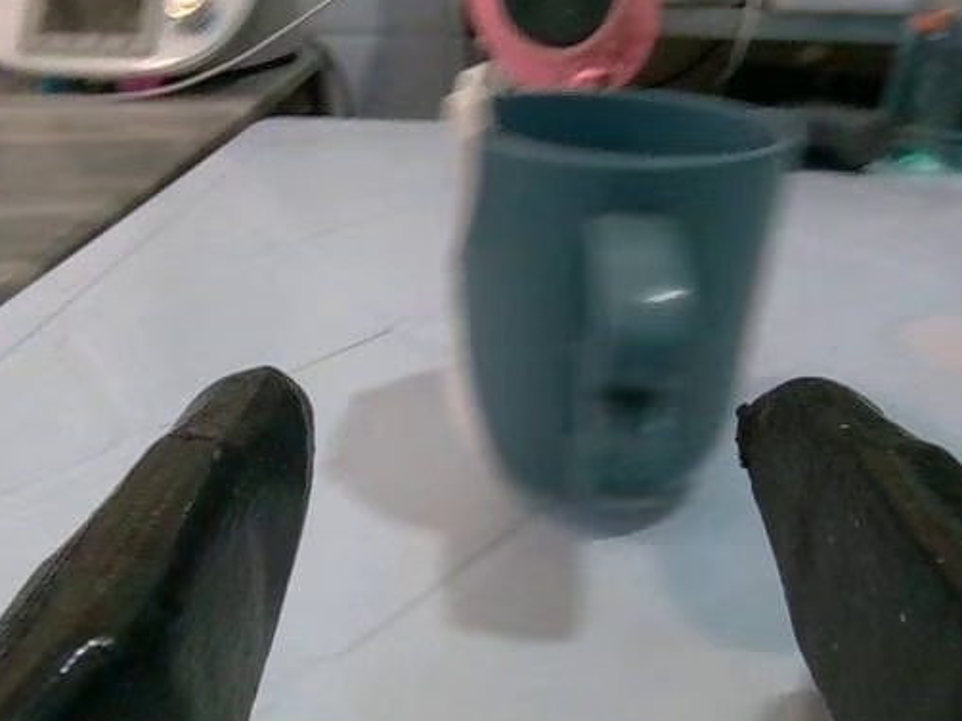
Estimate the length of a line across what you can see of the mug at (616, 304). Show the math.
True size ≈ 6.5 cm
Opposite edges: (459, 267), (744, 335)
Apparent size = √((744 - 459)² + (335 - 267)²) = 293 px
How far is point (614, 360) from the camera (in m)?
0.152
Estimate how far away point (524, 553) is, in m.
0.186
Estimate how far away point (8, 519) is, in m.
0.200
